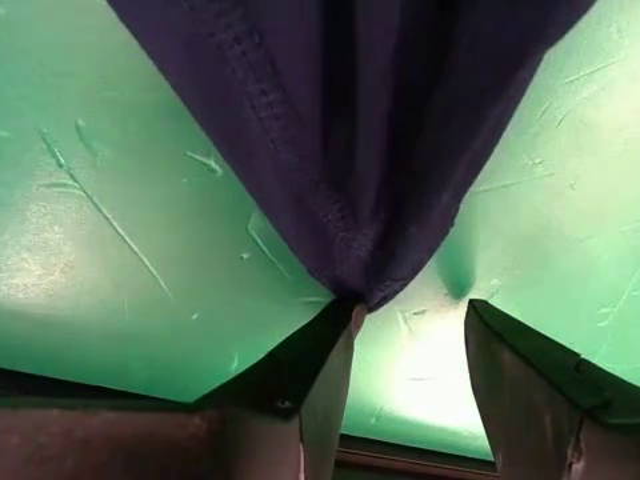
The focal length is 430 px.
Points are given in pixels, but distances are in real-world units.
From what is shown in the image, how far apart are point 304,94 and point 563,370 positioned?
66 millimetres

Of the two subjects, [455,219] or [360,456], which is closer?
[455,219]

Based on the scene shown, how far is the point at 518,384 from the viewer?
0.233ft

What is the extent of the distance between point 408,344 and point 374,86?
0.239 ft

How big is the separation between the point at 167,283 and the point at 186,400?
4.5 centimetres

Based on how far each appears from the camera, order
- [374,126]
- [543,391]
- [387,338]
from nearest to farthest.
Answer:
[543,391], [374,126], [387,338]

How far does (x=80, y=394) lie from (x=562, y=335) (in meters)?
0.137

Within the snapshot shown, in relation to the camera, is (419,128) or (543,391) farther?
(419,128)

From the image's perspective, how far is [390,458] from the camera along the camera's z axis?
147mm

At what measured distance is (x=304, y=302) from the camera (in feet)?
0.354

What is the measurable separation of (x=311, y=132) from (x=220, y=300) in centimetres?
4.6

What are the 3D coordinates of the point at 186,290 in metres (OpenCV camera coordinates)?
(-0.030, 0.011, 0.101)

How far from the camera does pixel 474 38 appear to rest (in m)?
0.078

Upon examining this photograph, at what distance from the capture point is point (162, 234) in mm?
91

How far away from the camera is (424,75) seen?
0.083 meters

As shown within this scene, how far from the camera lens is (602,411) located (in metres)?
0.053

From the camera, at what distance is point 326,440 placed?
75 mm

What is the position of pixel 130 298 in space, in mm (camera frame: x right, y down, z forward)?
(-43, 13, 101)

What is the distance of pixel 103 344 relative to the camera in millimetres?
109

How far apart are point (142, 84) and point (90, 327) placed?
0.060 metres

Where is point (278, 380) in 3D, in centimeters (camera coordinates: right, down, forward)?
(-0.6, 2.1, 6.5)

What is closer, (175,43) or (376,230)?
(175,43)

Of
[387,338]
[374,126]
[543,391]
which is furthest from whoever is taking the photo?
[387,338]
